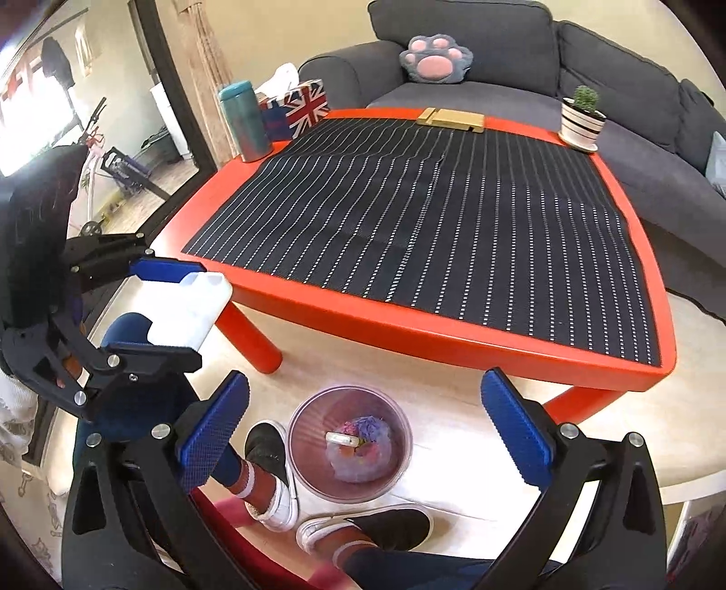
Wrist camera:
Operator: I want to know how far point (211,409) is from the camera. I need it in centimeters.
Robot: The depth is 7.8 centimeters.
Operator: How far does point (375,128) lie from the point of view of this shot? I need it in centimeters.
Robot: Looks like 46.2 centimeters.
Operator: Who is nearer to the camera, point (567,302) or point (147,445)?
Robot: Should be point (147,445).
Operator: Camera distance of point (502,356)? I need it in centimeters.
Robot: The depth is 19.6 centimeters.
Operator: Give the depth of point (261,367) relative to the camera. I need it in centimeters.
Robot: About 69.4 centimeters.
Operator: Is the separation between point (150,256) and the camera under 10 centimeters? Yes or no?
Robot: No
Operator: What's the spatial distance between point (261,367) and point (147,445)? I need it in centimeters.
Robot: I'd say 69.1 centimeters.
